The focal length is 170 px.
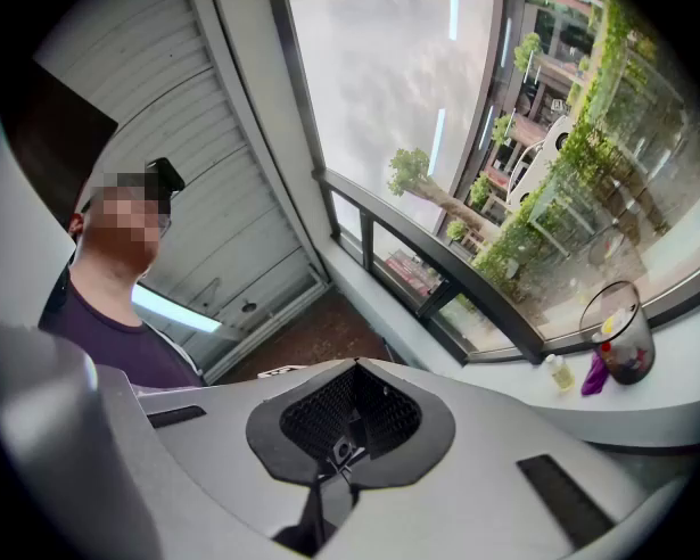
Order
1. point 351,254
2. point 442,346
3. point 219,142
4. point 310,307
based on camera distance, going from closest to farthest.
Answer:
1. point 219,142
2. point 442,346
3. point 351,254
4. point 310,307

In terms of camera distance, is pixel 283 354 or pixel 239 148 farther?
pixel 283 354

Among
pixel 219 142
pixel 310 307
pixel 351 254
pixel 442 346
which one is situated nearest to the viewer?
pixel 219 142

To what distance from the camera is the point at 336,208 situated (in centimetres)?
166.8

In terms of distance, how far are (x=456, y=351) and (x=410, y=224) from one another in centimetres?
121.4

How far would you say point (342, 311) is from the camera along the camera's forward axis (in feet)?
8.726

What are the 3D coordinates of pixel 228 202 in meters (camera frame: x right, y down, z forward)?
(-1.065, -0.676, 1.249)

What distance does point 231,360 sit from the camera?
2.304m

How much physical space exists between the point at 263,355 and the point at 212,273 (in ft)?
5.256

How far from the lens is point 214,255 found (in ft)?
4.862

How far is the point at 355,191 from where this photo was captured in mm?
1113

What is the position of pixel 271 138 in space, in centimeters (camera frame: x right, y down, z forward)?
(-55.7, -99.5, 94.6)

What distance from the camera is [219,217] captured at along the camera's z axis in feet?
4.217

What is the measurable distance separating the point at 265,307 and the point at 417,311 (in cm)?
223.2

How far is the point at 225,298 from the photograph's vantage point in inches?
76.39

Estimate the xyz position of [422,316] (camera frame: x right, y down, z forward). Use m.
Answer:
(0.672, 0.344, 1.505)

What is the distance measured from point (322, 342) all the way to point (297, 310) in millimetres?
616

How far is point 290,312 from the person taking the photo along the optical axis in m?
2.490

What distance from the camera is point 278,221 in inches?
68.56

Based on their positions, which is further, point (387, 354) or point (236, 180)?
point (387, 354)

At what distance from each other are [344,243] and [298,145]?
1.100 metres

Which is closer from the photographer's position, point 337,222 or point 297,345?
point 337,222

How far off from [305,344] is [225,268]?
5.164 feet
